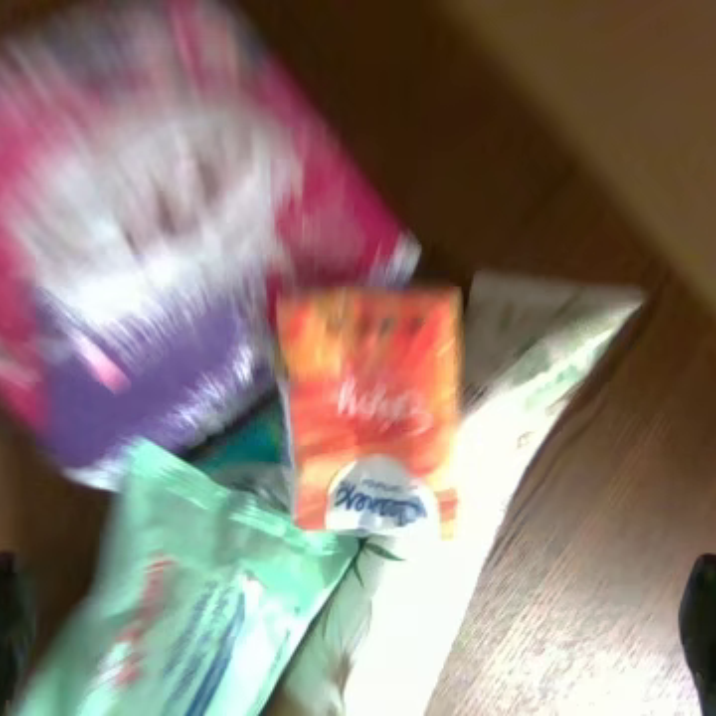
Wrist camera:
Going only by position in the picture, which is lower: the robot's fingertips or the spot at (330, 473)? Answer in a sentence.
In the picture, the robot's fingertips appear lower than the spot at (330, 473).
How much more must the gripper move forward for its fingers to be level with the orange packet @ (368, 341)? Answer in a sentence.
The fingertips would draw even with the orange packet @ (368, 341) after a forward move of 87 millimetres.
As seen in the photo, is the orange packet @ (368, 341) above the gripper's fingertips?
Yes.
